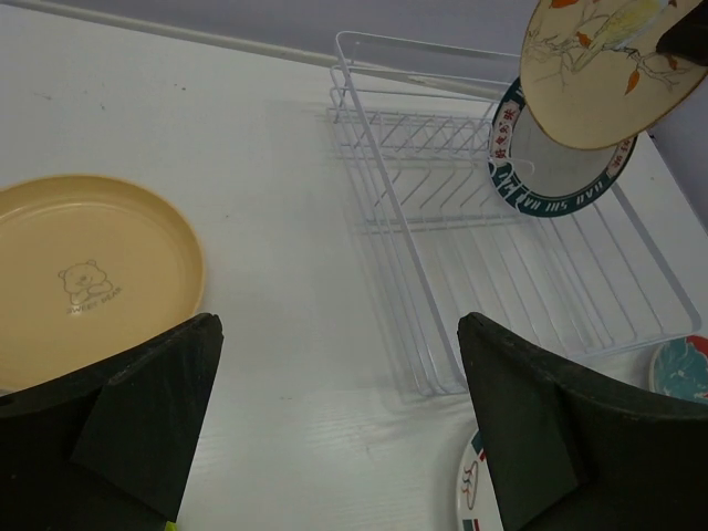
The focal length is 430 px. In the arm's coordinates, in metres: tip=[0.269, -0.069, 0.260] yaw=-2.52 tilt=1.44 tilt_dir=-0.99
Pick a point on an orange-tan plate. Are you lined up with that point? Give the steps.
Orange-tan plate: at (102, 262)
Where the gripper would land if lowered straight down: (257, 443)
Error right in the image ≈ -0.152 m
Error up in the image ≈ 0.141 m
Image right, in the arm's axes = (cos(yaw), sin(yaw)) = (cos(-2.52), sin(-2.52)) = (-0.813, -0.582)
Image up, in the arm's axes = (-sin(yaw), cos(yaw)) = (0.582, -0.813)
Move = error right × image right + error up × image up = -0.152 × (-0.813, -0.582) + 0.141 × (0.582, -0.813) = (0.206, -0.026) m
New position = tip + move = (0.269, -0.069) + (0.206, -0.026) = (0.475, -0.095) m
Length of the move = √(0.206² + (-0.026)²) = 0.208 m
Lined up (within 0.02 m)? 0.208 ≥ 0.02, so no
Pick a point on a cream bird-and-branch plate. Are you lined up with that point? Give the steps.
Cream bird-and-branch plate: at (599, 83)
Where the gripper would land if lowered straight down: (257, 443)
Error right in the image ≈ 0.277 m
Error up in the image ≈ 0.317 m
Image right, in the arm's axes = (cos(yaw), sin(yaw)) = (cos(-2.52), sin(-2.52)) = (-0.813, -0.582)
Image up, in the arm's axes = (-sin(yaw), cos(yaw)) = (0.582, -0.813)
Move = error right × image right + error up × image up = 0.277 × (-0.813, -0.582) + 0.317 × (0.582, -0.813) = (-0.041, -0.419) m
New position = tip + move = (0.269, -0.069) + (-0.041, -0.419) = (0.228, -0.488) m
Length of the move = √((-0.041)² + (-0.419)²) = 0.421 m
Lined up (within 0.02 m)? 0.421 ≥ 0.02, so no
